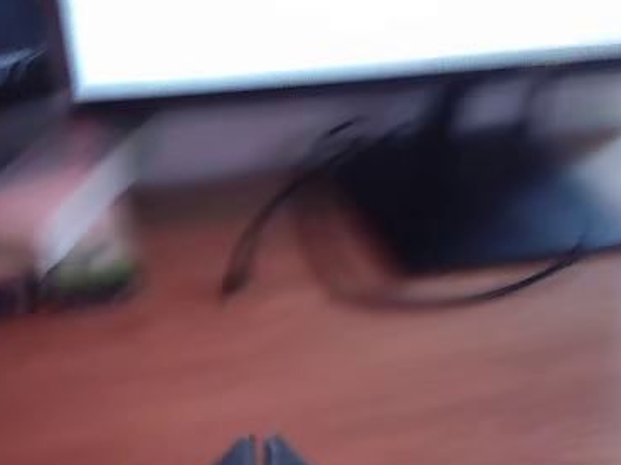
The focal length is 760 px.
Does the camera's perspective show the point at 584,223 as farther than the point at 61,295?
Yes

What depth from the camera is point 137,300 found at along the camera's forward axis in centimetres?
44.6

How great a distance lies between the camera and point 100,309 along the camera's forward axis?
435 mm

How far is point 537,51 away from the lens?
19.46 inches

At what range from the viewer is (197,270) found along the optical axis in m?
0.476

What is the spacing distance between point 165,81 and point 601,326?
28.5cm

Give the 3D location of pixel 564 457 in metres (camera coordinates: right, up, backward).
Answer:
(0.118, -0.105, -0.363)

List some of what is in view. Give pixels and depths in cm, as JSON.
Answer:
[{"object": "monitor stand", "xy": [492, 204], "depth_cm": 55.9}]

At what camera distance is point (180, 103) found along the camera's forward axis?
0.447 m

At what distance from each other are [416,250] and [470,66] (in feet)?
0.382

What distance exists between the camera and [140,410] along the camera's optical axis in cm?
36.8

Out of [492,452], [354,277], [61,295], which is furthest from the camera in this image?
[354,277]

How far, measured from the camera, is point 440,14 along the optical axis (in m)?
0.463

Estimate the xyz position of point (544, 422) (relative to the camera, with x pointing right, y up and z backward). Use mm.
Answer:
(115, -94, -383)

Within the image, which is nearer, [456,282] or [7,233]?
[7,233]

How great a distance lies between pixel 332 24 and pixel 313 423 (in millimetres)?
224

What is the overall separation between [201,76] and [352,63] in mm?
91

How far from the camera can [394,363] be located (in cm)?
41.3
